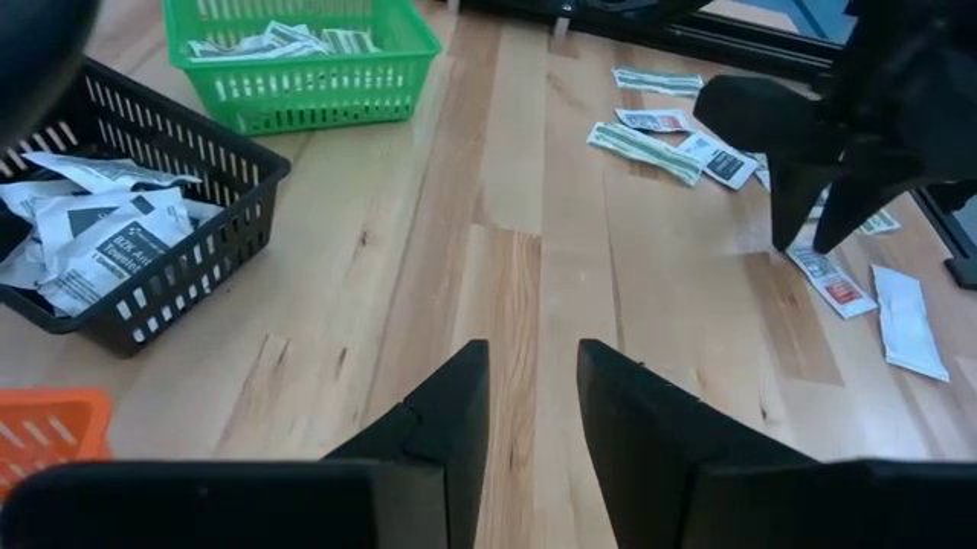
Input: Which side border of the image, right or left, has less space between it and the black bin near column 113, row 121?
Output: Left.
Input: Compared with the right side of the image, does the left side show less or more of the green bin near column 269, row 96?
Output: More.
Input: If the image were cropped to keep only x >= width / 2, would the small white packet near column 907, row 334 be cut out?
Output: No.
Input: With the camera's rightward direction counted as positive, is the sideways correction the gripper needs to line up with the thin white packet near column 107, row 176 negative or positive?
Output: Negative.
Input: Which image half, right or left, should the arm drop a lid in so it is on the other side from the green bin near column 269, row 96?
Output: Right.
